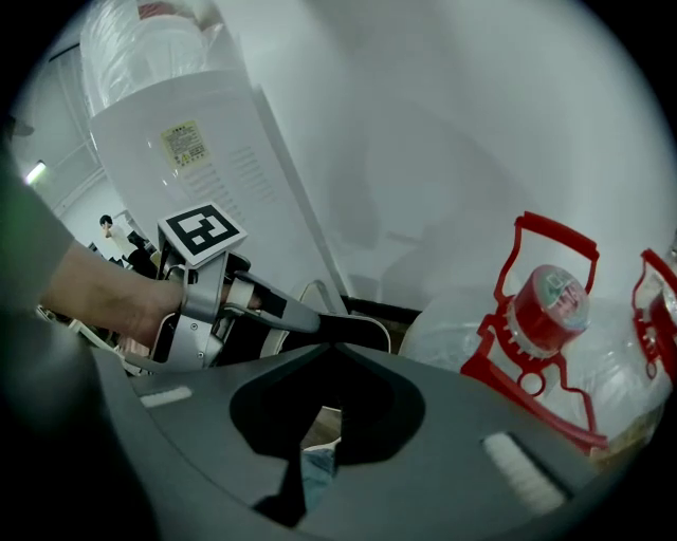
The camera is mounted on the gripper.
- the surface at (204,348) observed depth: 9.6 cm
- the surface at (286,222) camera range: 33.5 cm
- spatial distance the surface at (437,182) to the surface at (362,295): 44.4 cm
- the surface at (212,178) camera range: 19.3 cm
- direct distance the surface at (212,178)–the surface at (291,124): 18.1 cm
